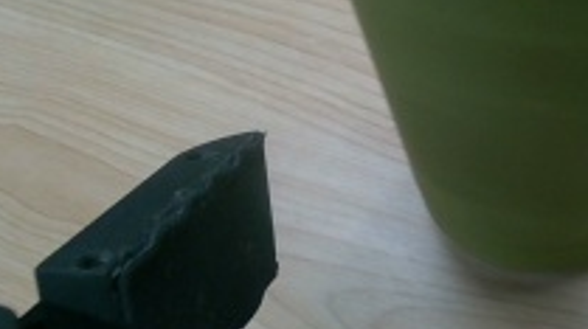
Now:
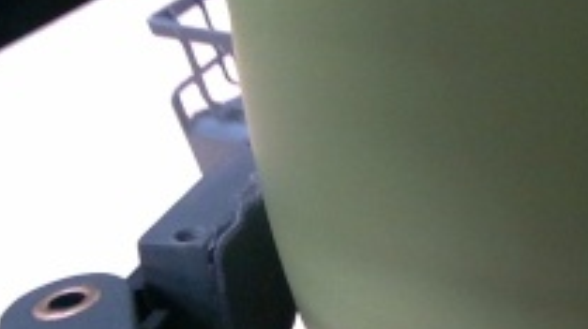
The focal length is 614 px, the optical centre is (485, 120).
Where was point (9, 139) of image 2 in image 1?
out of view
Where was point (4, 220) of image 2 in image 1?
out of view
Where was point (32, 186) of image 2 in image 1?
out of view
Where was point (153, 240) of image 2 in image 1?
on the gripper
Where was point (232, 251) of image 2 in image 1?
on the gripper
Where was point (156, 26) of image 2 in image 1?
out of view
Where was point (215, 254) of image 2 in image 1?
on the gripper
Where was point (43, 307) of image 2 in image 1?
on the gripper
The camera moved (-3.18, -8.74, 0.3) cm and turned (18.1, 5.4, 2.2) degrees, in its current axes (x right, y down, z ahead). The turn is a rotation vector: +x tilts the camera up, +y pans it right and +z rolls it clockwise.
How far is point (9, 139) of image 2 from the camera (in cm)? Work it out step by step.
In image 1: out of view, so can't triangulate
Estimated depth ≈ 39.4 cm
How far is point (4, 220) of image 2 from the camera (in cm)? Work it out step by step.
In image 1: out of view, so can't triangulate
Estimated depth ≈ 33.3 cm
